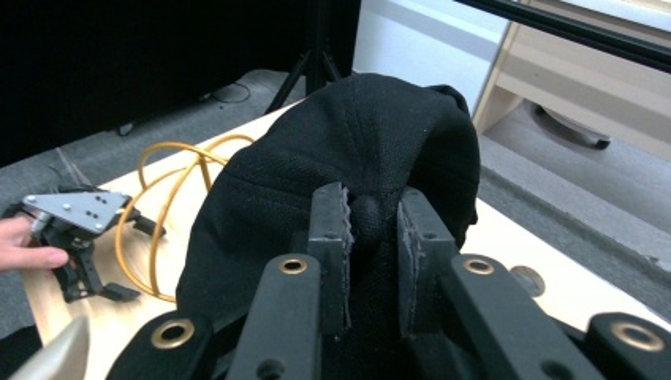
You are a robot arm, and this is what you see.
(1) At what distance from the camera does pixel [105, 254] appear in m? No need to be exact. Reply in plain English.
Solution: 0.5 m, roughly.
(2) What's the depth of pixel [670, 211] in this frame in m? No need to be exact. Reply in plain English.
Solution: Pixel [670, 211] sits about 1.4 m away.
(3) Depth reading at pixel [189, 53] in m? No need to be exact. Reply in plain English.
Solution: 1.5 m or so.
(4) Could you tell me how far apart pixel [589, 173] and pixel [189, 53] really are in m? No need to be exact. Reply in plain English.
Solution: Somewhere around 1.9 m.
(5) Any idea how far pixel [40, 46] is from pixel [105, 254] in m? No need to be exact. Reply in plain English.
Solution: 1.1 m or so.
(6) I want to know how far pixel [40, 46] is from the camera. In m, please. No need to be exact. Reply in plain English.
Solution: 1.1 m from the camera.
(7) Pixel [130, 45] nearer to the lens than pixel [589, 173]? Write 1 for yes and 0 for no.
Solution: 1
